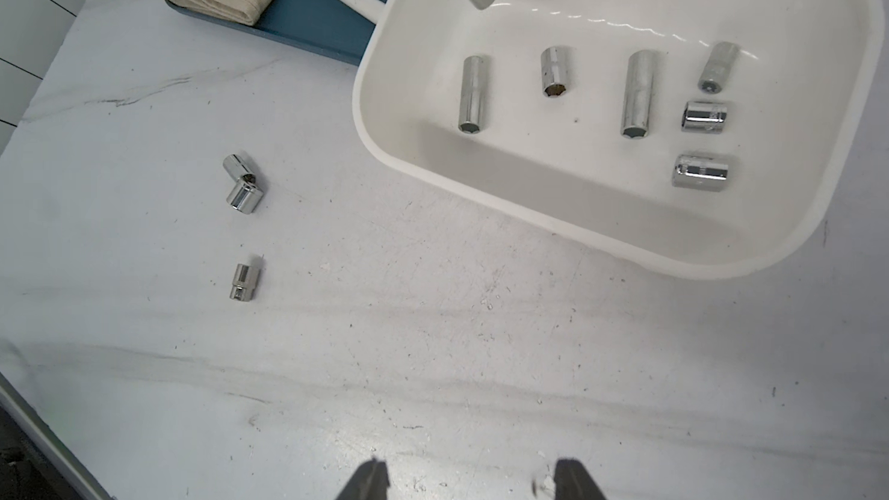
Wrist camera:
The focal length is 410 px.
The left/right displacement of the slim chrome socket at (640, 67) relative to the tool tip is 10.4 cm right.
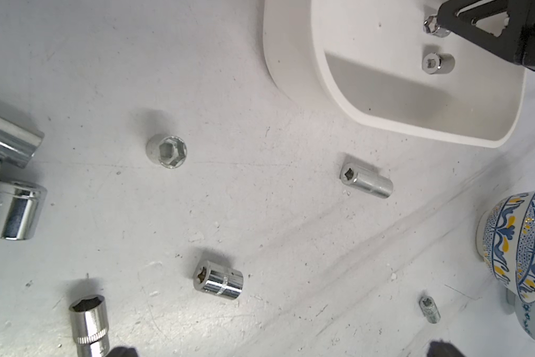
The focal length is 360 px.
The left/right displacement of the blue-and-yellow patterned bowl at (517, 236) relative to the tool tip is 25.4 cm right.
